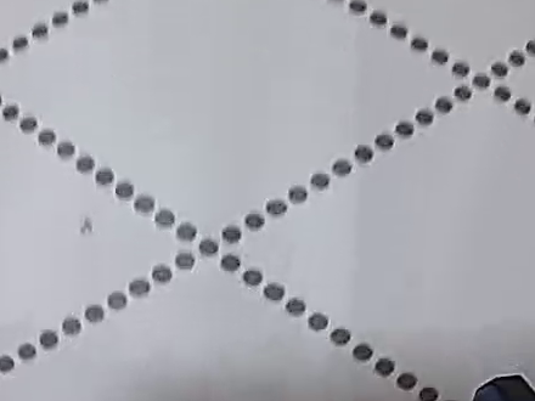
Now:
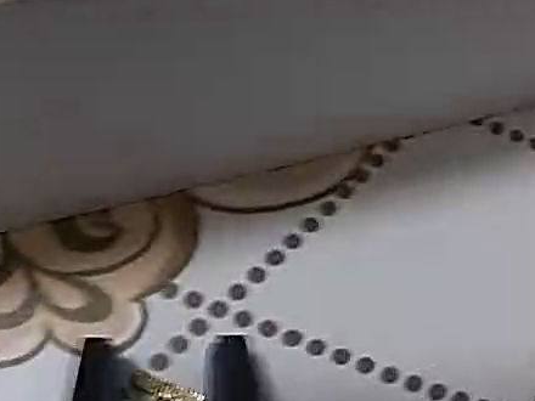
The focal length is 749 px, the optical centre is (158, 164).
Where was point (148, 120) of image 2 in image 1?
out of view
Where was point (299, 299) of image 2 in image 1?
out of view
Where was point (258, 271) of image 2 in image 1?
out of view
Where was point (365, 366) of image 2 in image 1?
out of view
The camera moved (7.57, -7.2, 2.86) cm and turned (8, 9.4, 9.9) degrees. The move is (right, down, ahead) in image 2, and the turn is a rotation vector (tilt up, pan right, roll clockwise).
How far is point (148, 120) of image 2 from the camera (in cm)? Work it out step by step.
Match in image 1: out of view, so can't triangulate
Estimated depth ≈ 11.7 cm
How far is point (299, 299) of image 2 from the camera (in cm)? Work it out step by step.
Match in image 1: out of view, so can't triangulate
Estimated depth ≈ 13.7 cm
